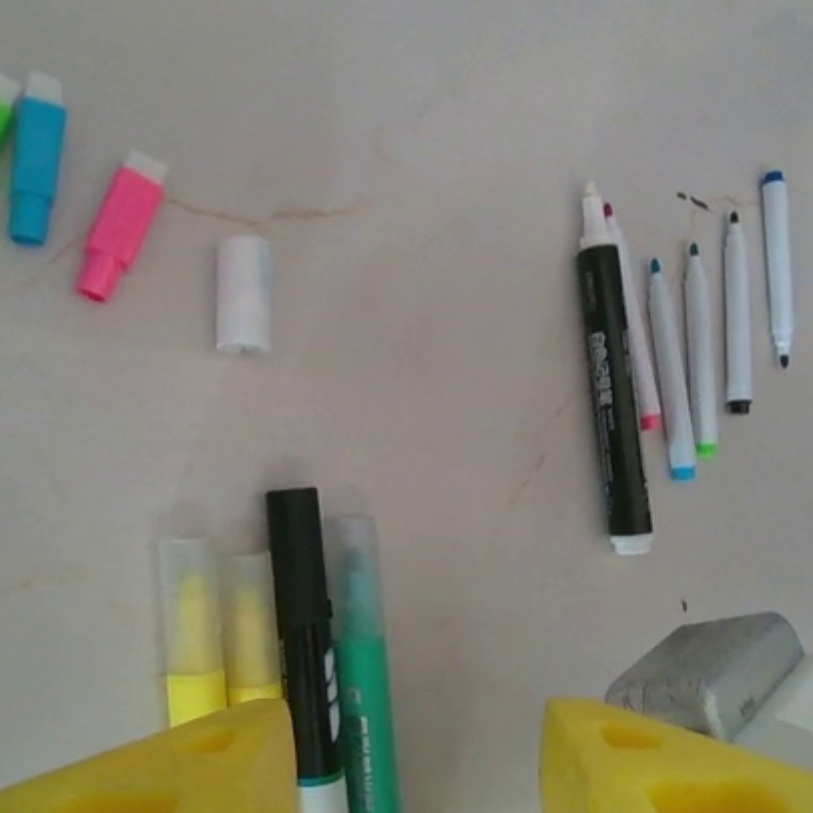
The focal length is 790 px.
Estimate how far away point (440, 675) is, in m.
0.254
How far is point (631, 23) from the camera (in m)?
0.323
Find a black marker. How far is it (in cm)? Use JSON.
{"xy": [613, 396], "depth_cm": 28.8}
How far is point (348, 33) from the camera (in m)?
0.256
